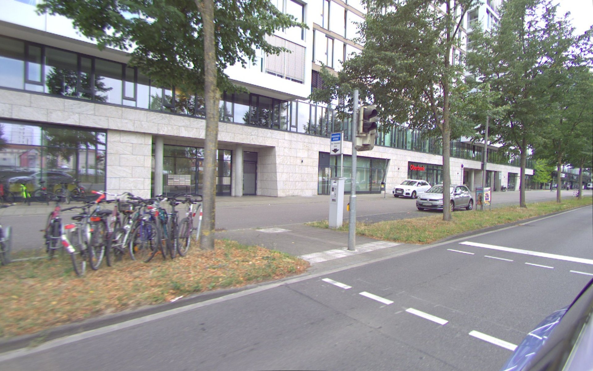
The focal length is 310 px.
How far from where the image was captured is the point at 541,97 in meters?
16.2

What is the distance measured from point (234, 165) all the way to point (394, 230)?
15801mm

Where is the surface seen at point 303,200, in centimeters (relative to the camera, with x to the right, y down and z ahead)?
(68, 115, 1996)

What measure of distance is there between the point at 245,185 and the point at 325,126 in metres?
9.11

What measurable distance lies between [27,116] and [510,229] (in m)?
20.0

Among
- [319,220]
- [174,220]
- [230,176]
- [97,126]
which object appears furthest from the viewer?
[230,176]

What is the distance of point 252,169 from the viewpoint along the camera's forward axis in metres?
25.3

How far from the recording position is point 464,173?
4341 centimetres

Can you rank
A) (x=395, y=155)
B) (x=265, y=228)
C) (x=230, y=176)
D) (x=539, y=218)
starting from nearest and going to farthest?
(x=265, y=228) → (x=539, y=218) → (x=230, y=176) → (x=395, y=155)

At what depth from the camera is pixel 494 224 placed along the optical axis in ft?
35.3

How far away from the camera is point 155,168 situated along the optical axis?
59.3 feet

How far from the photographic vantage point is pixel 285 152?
22953 mm

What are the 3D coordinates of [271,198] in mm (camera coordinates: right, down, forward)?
(-1443, 1059, 20768)

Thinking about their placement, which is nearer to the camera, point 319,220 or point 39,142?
point 319,220

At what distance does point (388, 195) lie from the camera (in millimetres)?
26783

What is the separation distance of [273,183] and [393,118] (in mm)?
11934

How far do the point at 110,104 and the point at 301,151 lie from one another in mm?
13051

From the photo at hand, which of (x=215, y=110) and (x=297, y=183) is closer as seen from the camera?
(x=215, y=110)

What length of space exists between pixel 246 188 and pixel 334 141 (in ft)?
54.5

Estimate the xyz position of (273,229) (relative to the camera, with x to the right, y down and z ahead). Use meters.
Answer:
(-0.61, 1.44, 9.62)

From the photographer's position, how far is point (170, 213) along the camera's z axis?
6148 millimetres

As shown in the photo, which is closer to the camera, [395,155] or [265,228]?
[265,228]

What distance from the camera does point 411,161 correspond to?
114ft
